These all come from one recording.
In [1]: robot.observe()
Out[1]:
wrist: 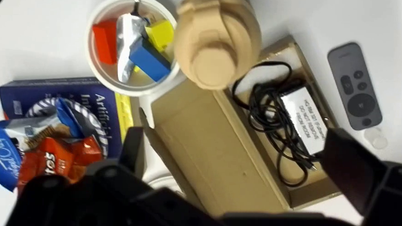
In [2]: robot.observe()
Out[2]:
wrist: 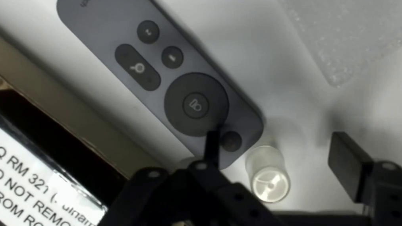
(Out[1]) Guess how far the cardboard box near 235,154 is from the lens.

about 53.5 centimetres

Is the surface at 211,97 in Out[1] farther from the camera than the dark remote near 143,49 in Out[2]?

yes

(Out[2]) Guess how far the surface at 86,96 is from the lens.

about 18.5 centimetres

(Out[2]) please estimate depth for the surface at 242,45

about 17.0 centimetres

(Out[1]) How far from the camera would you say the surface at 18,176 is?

about 48.8 centimetres

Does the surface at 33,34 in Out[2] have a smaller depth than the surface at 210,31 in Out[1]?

yes

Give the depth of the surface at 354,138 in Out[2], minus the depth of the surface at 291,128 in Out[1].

-34.7 centimetres

